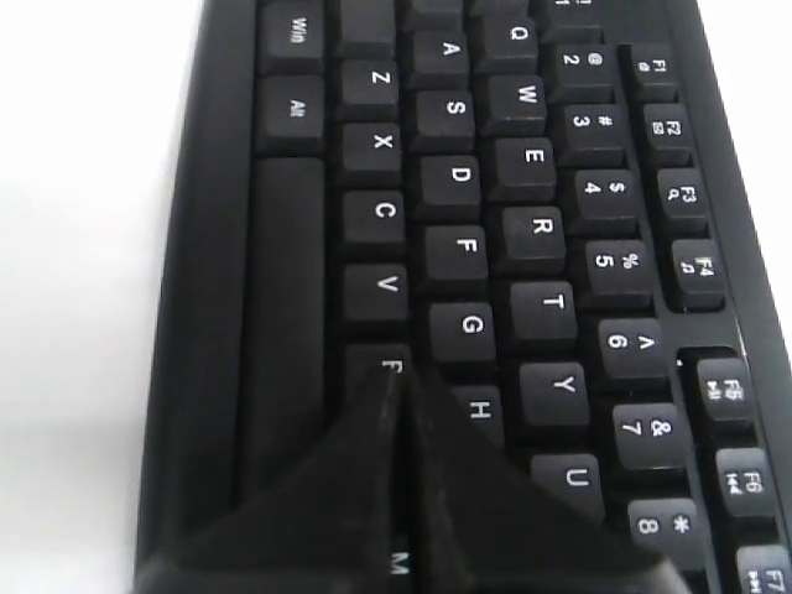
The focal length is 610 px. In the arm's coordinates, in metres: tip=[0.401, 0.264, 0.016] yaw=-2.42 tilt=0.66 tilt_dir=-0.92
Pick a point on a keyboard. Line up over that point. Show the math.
Keyboard: pixel (458, 186)
Spot straight below the gripper: (399, 444)
Gap right in the picture ≈ 0.014 m
Gap up in the picture ≈ 0.061 m
Picture right, in the arm's axes = (cos(yaw), sin(yaw)) = (cos(-2.42), sin(-2.42)) = (-0.751, -0.661)
Picture up, in the arm's axes = (-sin(yaw), cos(yaw)) = (0.661, -0.751)
Move = gap right × picture right + gap up × picture up = 0.014 × (-0.751, -0.661) + 0.061 × (0.661, -0.751) = (0.030, -0.055) m
Goal = tip + move = (0.401, 0.264) + (0.030, -0.055) = (0.431, 0.209) m
Length of the move = √(0.030² + (-0.055)²) = 0.063 m
Lined up to begin with (within 0.02 m)? 0.063 ≥ 0.02, so no
